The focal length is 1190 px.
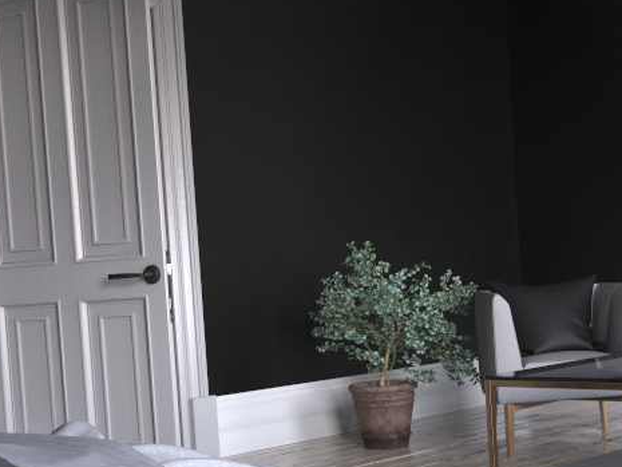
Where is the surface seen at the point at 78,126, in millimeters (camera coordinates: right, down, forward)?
(-988, -451, 5224)

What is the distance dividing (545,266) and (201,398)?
9.62 feet

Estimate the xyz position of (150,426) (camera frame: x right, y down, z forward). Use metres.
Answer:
(-0.68, 0.82, 5.03)

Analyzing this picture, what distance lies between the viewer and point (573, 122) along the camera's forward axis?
7.92m

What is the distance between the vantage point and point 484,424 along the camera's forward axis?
271 inches

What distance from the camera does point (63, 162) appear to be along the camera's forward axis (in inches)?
207

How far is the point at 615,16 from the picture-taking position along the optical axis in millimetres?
7666

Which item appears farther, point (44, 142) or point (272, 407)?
point (272, 407)

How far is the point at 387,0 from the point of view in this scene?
7507 millimetres

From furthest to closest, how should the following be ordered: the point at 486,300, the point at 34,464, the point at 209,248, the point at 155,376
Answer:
the point at 209,248 > the point at 486,300 > the point at 155,376 > the point at 34,464

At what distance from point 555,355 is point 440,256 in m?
1.95

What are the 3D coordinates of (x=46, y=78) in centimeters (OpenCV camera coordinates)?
(-113, -66, 529)

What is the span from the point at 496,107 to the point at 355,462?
10.7ft

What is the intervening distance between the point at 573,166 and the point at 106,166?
383cm

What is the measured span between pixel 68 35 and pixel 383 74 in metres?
2.65

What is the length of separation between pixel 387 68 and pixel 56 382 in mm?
3163

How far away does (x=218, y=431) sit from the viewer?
636cm

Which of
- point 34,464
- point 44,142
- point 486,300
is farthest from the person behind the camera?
point 486,300

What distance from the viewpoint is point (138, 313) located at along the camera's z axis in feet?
16.6

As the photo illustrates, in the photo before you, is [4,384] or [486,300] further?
[486,300]

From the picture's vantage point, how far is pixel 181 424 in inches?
246

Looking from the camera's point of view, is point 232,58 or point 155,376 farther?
point 232,58

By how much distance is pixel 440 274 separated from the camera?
7.69 meters
